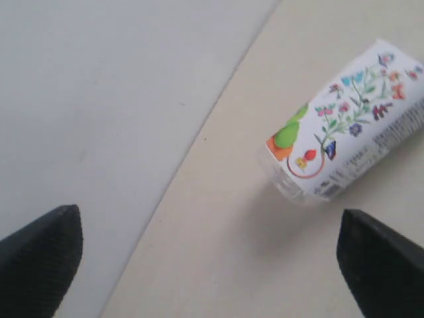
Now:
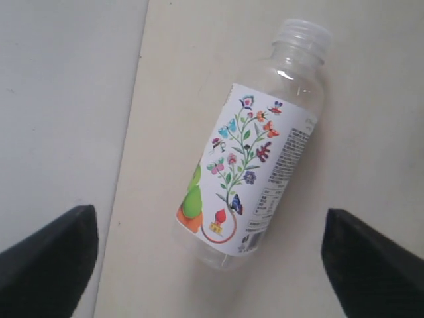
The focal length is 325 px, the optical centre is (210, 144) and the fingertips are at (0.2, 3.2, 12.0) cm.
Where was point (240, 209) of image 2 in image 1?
[332, 154]
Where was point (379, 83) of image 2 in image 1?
out of view
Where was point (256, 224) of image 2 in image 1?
[340, 176]
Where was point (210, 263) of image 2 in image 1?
[282, 191]
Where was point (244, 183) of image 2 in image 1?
[347, 133]
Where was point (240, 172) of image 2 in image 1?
[347, 122]
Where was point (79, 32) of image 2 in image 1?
out of view
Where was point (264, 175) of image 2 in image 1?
[370, 133]
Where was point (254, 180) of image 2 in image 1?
[358, 134]
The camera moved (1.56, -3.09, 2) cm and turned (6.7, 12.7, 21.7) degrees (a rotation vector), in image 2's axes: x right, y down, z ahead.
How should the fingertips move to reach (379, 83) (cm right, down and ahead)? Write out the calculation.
In image 1: out of view, so can't triangulate
Estimated depth ≈ 24.3 cm
Right of the camera = (x − centre x) × depth / focal length = (379 − 210) × 24.3 / 325 = 12.6 cm
Down from the camera = (y − centre y) × depth / focal length = (83 − 144) × 24.3 / 325 = -4.6 cm
From the fingertips = (right, down, depth) − fingertips = (12.6, -4.6, 24.3) − (0.2, 3.2, 12.0) = (12.4, -7.8, 12.3) cm
Between the fingers? no
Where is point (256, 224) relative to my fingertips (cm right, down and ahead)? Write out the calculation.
In image 1: (340, 176)
Lens distortion: small
Without the rotation = (340, 176) rotated by (-6.7, -12.7, -21.7) degrees = (274, 176)
Shift in y = 176 − 224 = -48 px
Pixels from centre = 176 − 144 = 32 px
Depth = (focal length × move down − pixels from centre × move ahead) / shift = (325 × (-3.09) − 32 × 2) / (-48) = (-1004.25 − 64) / (-48) = -1068.25 / (-48) = 22.3 cm
Right of the camera = (x − centre x) × depth / focal length = (256 − 210) × 22.3 / 325 = 3.2 cm
Down from the camera = (y − centre y) × depth / focal length = (224 − 144) × 22.3 / 325 = 5.5 cm
From the fingertips = (right, down, depth) − fingertips = (3.2, 5.5, 22.3) − (0.2, 3.2, 12.0) = (3.0, 2.3, 10.3) cm
Between the fingers? no
